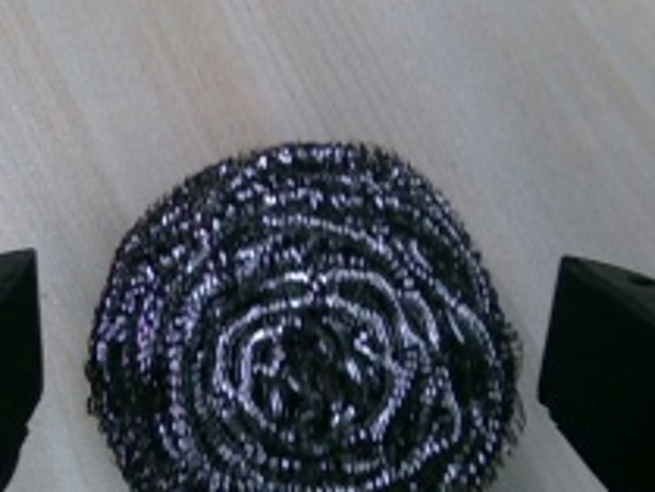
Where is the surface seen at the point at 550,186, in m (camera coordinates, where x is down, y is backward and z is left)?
(-0.011, -0.131, -0.040)

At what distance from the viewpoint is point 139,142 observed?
0.405 ft

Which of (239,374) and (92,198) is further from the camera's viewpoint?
(92,198)

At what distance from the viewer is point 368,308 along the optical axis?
0.085m

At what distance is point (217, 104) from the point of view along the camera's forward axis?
12.6 centimetres

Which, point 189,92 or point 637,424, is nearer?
point 637,424

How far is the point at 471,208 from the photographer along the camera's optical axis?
0.423 ft

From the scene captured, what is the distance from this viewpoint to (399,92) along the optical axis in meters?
0.130

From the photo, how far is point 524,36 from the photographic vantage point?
13.4 cm

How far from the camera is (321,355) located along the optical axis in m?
0.084

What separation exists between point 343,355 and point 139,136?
6.4 cm

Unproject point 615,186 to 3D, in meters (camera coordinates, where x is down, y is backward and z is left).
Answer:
(-0.011, -0.132, -0.051)

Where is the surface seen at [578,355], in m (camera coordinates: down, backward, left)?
(0.014, -0.094, -0.032)

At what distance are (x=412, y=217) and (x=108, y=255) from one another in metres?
0.060

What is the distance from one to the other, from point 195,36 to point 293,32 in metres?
0.018

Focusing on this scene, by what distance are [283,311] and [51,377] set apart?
0.188 feet

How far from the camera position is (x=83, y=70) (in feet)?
0.407

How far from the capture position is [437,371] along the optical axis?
0.087 metres

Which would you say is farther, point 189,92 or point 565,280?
point 189,92

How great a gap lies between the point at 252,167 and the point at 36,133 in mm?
56

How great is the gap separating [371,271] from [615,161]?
0.068 metres
